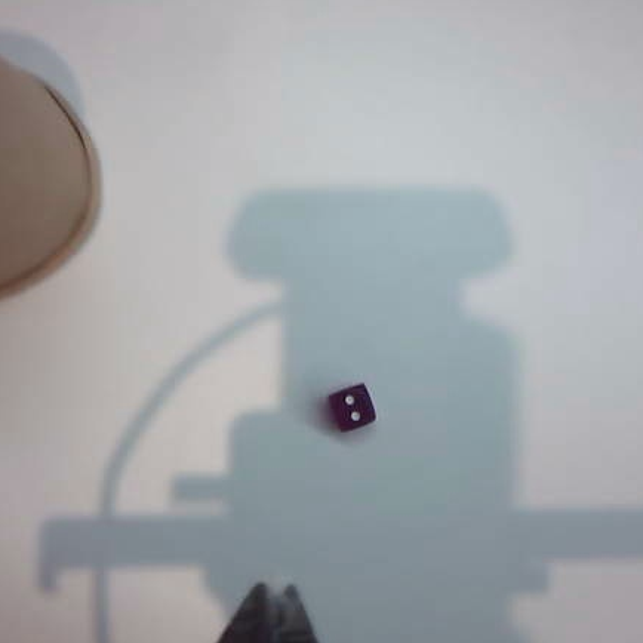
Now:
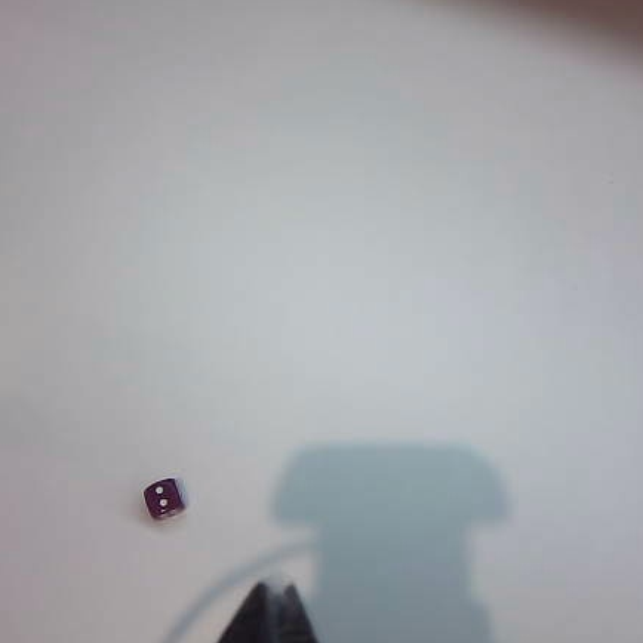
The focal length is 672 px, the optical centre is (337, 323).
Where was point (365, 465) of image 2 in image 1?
[600, 376]
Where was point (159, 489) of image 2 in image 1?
[349, 399]
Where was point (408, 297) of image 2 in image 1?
out of view
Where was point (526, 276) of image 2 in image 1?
out of view
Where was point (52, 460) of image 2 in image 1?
[205, 341]
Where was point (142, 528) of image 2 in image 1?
[323, 437]
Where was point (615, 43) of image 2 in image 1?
out of view
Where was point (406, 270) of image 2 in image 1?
out of view
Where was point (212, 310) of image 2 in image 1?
[405, 148]
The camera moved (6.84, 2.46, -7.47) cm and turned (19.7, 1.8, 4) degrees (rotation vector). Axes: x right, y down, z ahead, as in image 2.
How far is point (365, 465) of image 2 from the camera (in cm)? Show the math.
Same point in image 1: (600, 376)
Lens distortion: small
With the camera's turn undone = (600, 376) rotated by (-19.7, -1.8, -4) degrees = (609, 602)
Parallax in x = 609 − 365 = 244 px
Pixels from centre = 609 − 337 = 272 px
Depth = (focal length × move right − pixels from centre × move ahead) / parallax = (672 × 6.84 − 272 × (-7.47)) / 244 = (4596.48 − (-2031.84)) / 244 = 6628.32 / 244 = 27.2 cm
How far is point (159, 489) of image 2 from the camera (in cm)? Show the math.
Same point in image 1: (349, 399)
Lens distortion: small
With the camera's turn undone = (349, 399) rotated by (-19.7, -1.8, -4) degrees = (342, 652)
Parallax in x = 342 − 159 = 183 px
Pixels from centre = 342 − 337 = 5 px
Depth = (focal length × move right − pixels from centre × move ahead) / parallax = (672 × 6.84 − 5 × (-7.47)) / 183 = (4596.48 − (-37.35)) / 183 = 4633.83 / 183 = 25.3 cm
